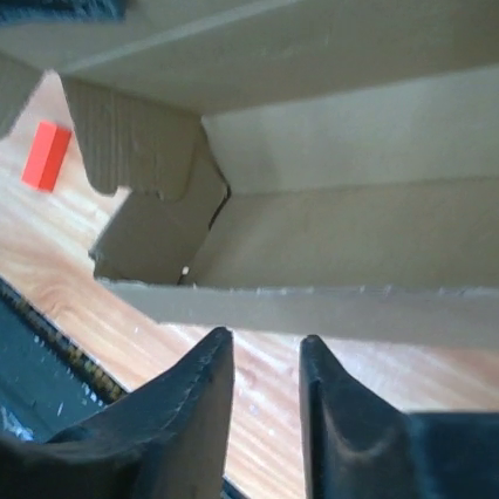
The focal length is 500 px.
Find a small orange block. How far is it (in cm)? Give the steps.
Pixel: (50, 143)
Edges: (36, 187), (57, 124)
Size in pixels = sqrt((57 - 36)^2 + (187 - 124)^2) = 66 px
Physical size ≈ 5.1 cm
Depth = focal length * physical size / size in pixels = 500 * 5.1 / 66 = 38.6 cm
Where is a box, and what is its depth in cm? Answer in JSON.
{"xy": [326, 135], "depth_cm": 24.5}
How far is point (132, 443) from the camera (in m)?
0.067
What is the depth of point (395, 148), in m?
0.234
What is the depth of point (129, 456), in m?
0.058
